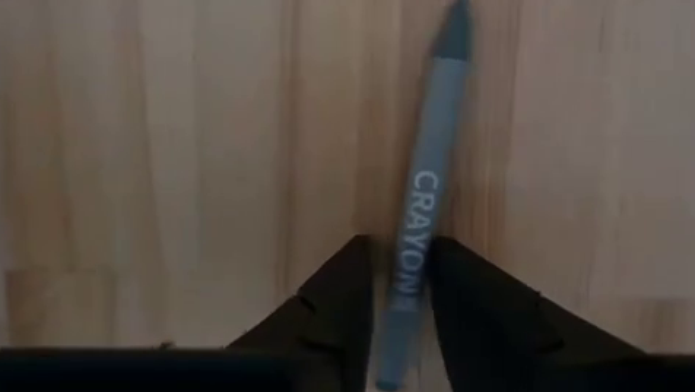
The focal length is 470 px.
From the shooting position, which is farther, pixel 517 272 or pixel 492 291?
pixel 517 272

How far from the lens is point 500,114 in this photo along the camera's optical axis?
9.4 centimetres

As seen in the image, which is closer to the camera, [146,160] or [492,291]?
[492,291]

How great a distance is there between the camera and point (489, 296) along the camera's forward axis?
7.4 cm

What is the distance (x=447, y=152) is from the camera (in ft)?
0.304

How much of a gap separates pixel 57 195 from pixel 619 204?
0.116 metres

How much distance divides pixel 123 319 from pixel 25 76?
53mm

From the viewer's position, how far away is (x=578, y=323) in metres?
0.065

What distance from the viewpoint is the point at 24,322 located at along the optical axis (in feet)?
0.339

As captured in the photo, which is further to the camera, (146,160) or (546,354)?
(146,160)

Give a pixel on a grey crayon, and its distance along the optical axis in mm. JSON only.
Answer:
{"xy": [425, 176], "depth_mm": 93}

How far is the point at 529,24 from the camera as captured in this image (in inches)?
3.56

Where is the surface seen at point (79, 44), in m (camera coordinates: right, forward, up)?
(-0.052, 0.093, 0.030)

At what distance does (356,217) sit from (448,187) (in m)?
0.020

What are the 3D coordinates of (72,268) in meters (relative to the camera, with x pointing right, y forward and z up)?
(-0.057, 0.101, -0.015)

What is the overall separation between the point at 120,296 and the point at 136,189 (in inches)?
0.92

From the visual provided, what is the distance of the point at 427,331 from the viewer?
10.2 cm

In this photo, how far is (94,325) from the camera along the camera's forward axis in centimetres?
10.3
